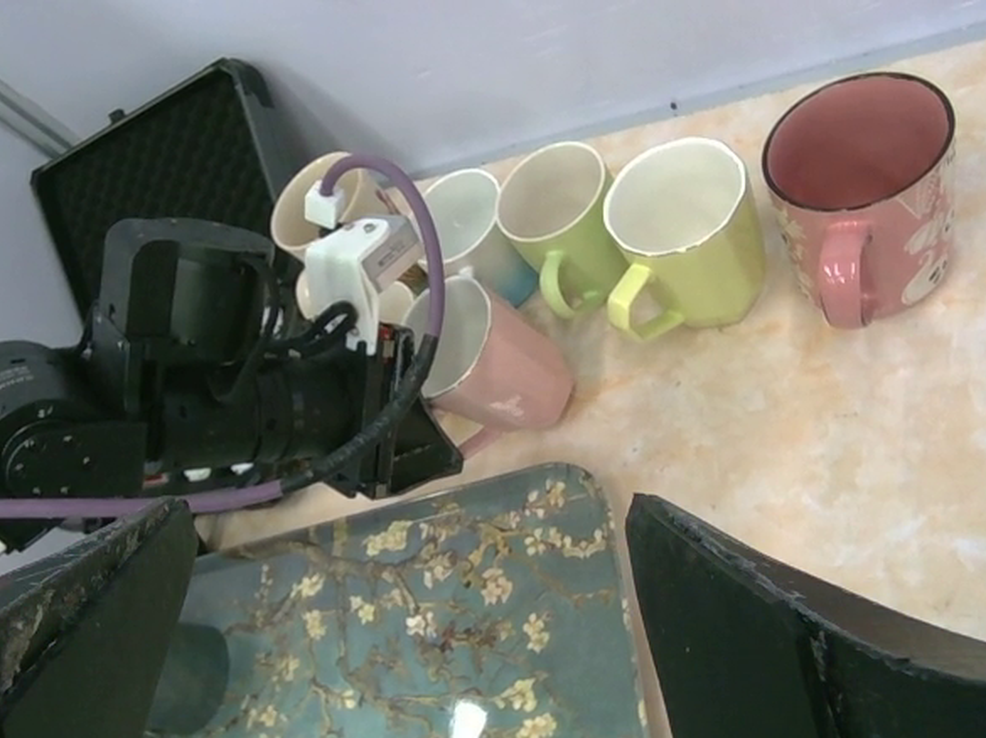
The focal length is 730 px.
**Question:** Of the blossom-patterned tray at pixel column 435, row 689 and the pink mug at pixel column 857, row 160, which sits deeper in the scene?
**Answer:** The blossom-patterned tray.

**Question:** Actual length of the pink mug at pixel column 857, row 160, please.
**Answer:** 134 mm.

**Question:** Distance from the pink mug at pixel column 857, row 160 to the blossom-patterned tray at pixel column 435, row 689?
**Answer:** 417 mm.

